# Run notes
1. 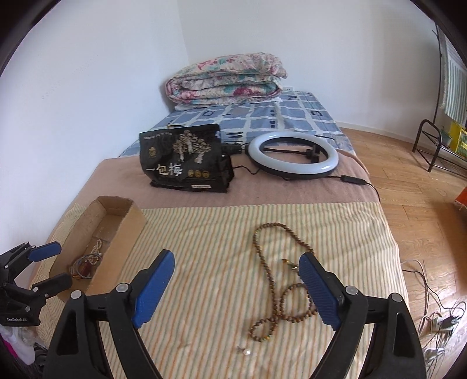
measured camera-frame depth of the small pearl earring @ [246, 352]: 17.5 centimetres
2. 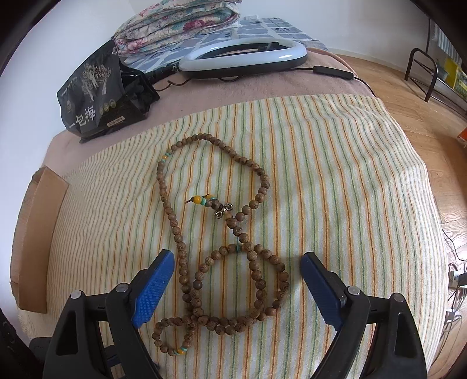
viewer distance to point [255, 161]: 14.7 centimetres
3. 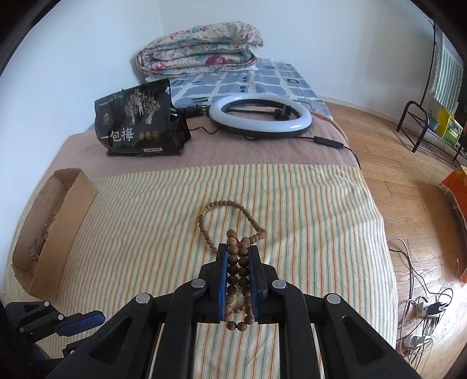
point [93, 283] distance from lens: 18.1 centimetres
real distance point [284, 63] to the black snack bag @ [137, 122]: 128.0 centimetres
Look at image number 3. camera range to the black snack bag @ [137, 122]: 29.7 centimetres
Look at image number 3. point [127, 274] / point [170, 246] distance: 7.6 centimetres
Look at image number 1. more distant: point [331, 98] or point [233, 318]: Point [331, 98]
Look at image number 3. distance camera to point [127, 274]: 19.5 centimetres
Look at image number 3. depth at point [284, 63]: 101.8 centimetres
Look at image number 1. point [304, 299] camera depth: 21.8 centimetres
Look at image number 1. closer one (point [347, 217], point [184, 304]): Point [184, 304]
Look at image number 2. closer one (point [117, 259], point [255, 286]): Point [255, 286]
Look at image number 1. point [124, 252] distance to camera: 29.1 centimetres
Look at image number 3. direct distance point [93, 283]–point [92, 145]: 45.5 centimetres
